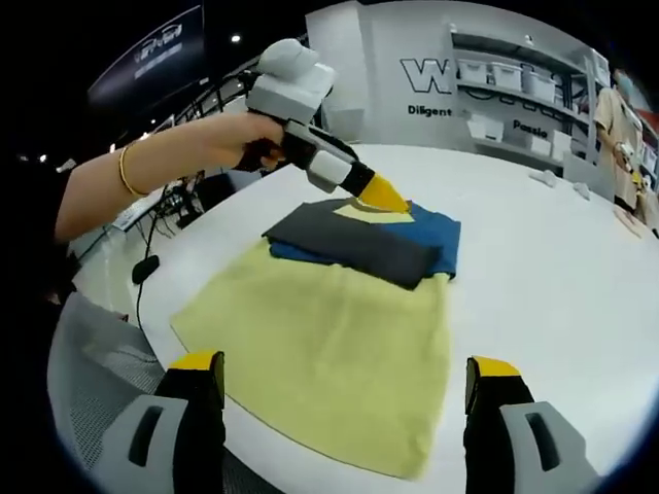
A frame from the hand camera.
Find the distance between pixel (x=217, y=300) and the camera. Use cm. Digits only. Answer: 28.5
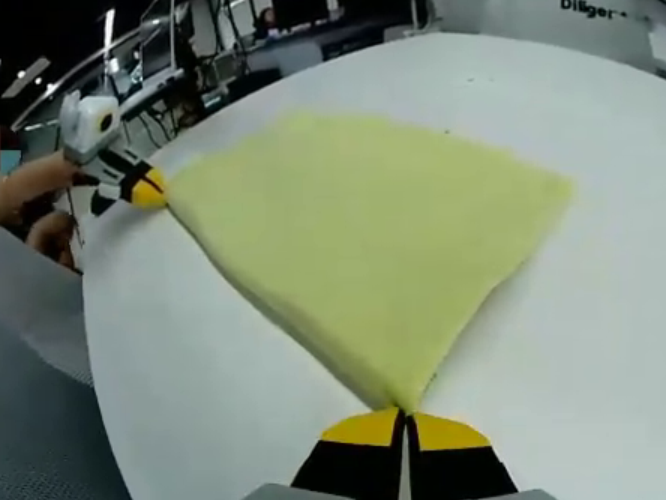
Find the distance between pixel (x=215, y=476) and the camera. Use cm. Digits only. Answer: 12.1
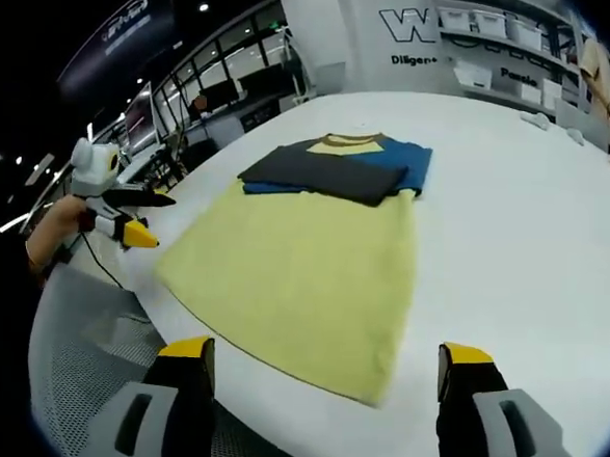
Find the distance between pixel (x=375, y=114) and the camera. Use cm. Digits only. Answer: 56.8
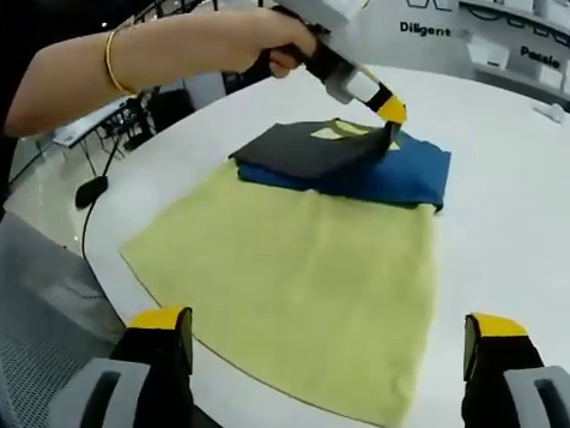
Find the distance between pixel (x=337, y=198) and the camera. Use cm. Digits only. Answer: 30.8
